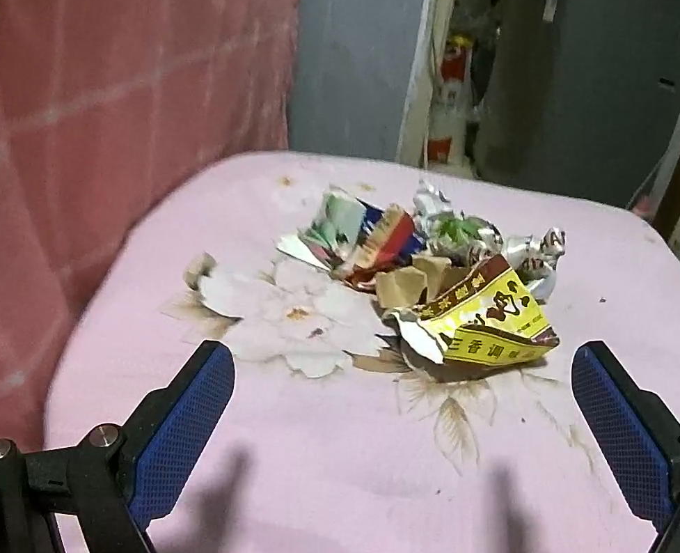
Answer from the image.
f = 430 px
The spot at (307, 168) is how far from the spot at (365, 113)? (in centimeters)
=> 42.3 centimetres.
What's the distance between the spot at (568, 361) and the spot at (456, 460)? (in centimeters)
=> 9.2 centimetres.
How far away does the spot at (456, 460) sit from the point where this was shot? (in centimeters)
=> 16.5 centimetres.
I'd like the distance from the camera to the spot at (222, 251). (in centimeters)
=> 26.7 centimetres.
Is the distance from the camera to the spot at (307, 168) greater than the distance to the spot at (568, 361)? (yes/no)
=> Yes.
Which sits closer to the camera, the spot at (365, 113) or the spot at (520, 134), in this frame?
=> The spot at (365, 113).
